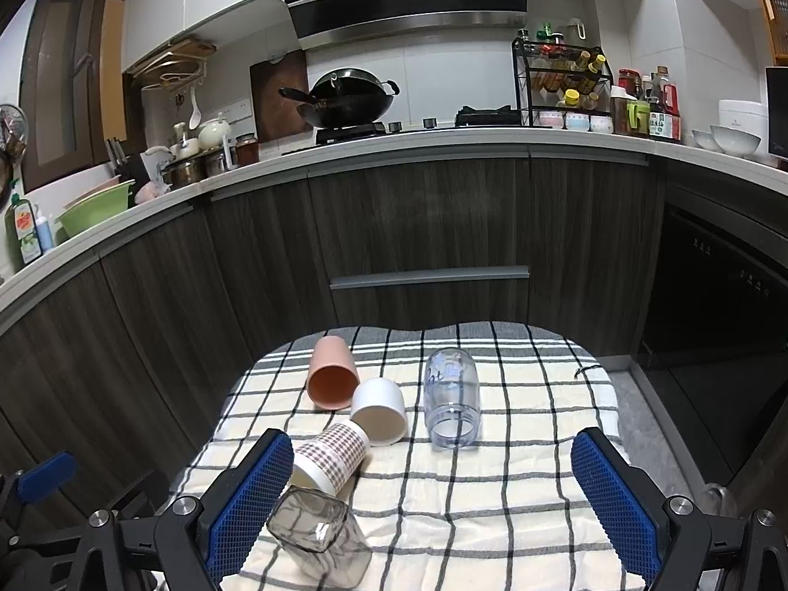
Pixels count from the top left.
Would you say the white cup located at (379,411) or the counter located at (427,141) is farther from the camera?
The counter.

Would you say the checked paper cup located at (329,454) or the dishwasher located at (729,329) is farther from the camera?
The dishwasher.

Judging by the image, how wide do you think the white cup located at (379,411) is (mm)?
64 millimeters.

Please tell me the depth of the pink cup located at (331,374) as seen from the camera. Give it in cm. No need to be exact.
48 centimeters.

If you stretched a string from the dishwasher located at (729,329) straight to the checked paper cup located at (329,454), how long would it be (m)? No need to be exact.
0.80 meters.

